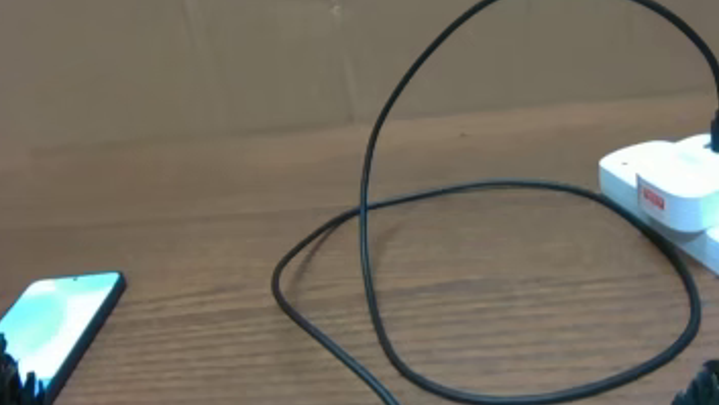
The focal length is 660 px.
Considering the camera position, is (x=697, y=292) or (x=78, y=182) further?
(x=78, y=182)

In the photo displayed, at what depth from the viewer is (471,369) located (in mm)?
345

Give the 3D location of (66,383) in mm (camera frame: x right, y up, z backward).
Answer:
(-172, -105, -399)

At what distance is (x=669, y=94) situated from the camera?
1.874 ft

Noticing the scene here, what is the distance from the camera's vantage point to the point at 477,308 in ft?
1.257

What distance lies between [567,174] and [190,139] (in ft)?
1.295

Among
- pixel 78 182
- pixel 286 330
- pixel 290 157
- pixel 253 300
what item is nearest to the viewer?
pixel 286 330

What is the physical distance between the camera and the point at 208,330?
0.415m

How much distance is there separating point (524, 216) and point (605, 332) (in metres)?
0.122

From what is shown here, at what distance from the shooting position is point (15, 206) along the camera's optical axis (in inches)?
24.87

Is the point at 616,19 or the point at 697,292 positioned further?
the point at 616,19

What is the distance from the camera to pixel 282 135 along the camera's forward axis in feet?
2.150

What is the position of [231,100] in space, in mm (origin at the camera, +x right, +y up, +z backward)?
(-130, 105, -672)

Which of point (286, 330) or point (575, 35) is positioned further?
point (575, 35)

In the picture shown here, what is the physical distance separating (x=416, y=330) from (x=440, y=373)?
0.118ft

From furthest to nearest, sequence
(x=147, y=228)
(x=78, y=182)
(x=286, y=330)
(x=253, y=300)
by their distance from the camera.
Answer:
(x=78, y=182) > (x=147, y=228) > (x=253, y=300) > (x=286, y=330)

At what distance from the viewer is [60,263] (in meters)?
0.522

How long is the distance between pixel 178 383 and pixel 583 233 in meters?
0.262

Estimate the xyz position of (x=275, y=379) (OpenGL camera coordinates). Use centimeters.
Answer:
(-4.5, -9.5, -36.7)

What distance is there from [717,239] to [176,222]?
1.279 ft

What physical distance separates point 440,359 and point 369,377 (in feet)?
0.149

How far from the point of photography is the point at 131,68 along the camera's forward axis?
2.218 feet

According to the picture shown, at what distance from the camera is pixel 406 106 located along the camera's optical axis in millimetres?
633
